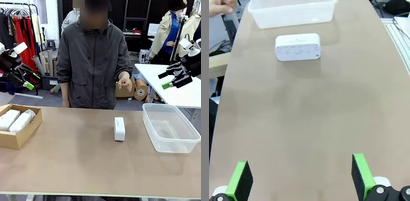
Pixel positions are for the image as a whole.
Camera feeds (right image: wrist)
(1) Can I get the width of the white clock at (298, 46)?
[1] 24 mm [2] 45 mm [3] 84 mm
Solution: [3]
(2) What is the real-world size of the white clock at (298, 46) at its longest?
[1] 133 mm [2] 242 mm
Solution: [1]
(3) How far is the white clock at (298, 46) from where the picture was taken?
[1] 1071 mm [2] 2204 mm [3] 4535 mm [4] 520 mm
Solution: [4]
